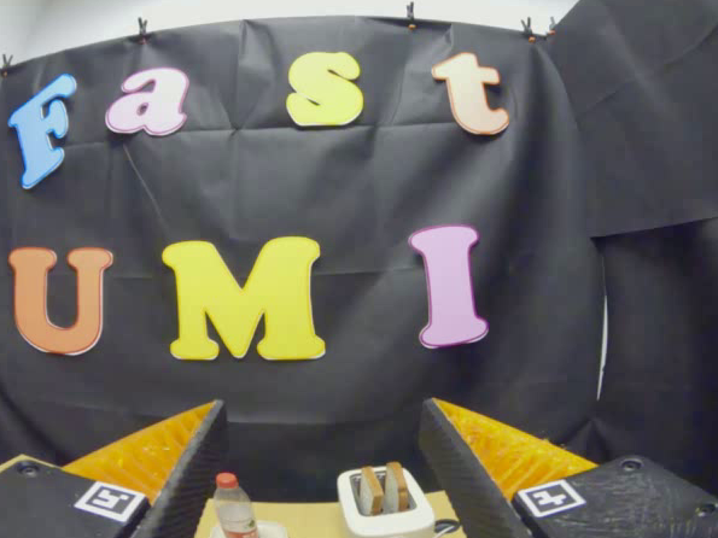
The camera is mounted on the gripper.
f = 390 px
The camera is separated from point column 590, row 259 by 860mm.
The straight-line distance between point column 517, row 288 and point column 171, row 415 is 871mm.
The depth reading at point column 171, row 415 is 758mm.
